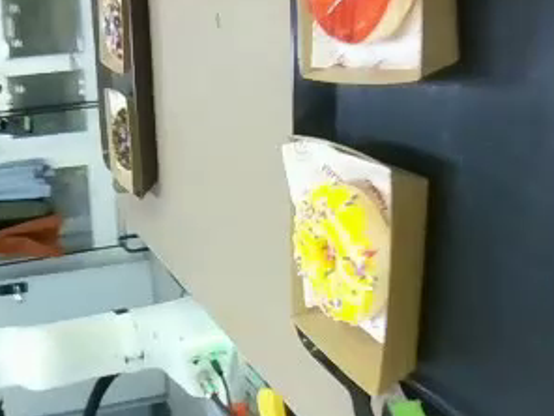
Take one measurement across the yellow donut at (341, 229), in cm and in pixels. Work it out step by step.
True size ≈ 8.9 cm
Edge pixels: (342, 184), (342, 321)
Size in pixels = 321 - 184 = 137 px
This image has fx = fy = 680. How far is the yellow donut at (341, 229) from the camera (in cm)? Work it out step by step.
Distance = focal length * true size / size in pixels = 680 * 8.9 / 137 = 44.2 cm
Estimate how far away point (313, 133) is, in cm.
47.2
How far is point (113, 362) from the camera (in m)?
1.14
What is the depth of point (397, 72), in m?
0.34
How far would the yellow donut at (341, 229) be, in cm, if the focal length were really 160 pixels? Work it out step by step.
Distance = focal length * true size / size in pixels = 160 * 8.9 / 137 = 10.4 cm
